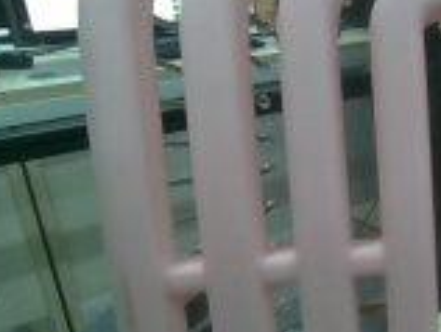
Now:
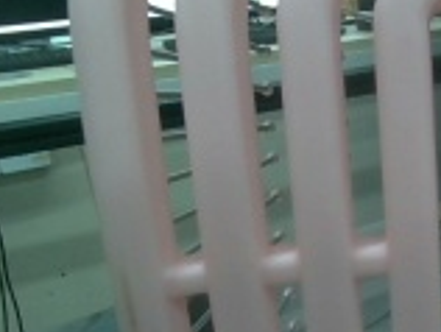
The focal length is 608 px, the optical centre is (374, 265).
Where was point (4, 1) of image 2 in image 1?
out of view
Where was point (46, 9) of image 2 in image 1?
out of view
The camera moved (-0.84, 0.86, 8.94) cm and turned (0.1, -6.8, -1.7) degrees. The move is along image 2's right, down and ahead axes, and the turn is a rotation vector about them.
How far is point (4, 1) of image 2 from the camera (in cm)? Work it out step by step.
In image 1: out of view, so can't triangulate
Depth by eye ≈ 128.8 cm
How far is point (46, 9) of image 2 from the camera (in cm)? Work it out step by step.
In image 1: out of view, so can't triangulate
Depth by eye ≈ 133.2 cm
